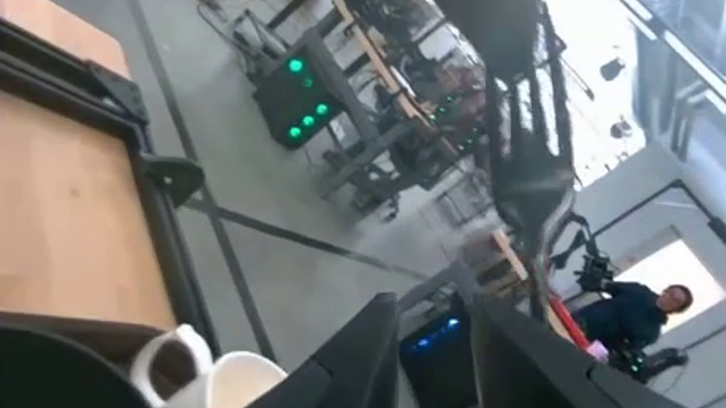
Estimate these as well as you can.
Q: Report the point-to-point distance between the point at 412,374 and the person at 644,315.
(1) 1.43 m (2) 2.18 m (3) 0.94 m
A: 1
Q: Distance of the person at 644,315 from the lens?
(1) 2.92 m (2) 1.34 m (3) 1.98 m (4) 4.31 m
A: 1
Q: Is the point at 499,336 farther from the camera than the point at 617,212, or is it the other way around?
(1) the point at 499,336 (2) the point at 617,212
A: 2
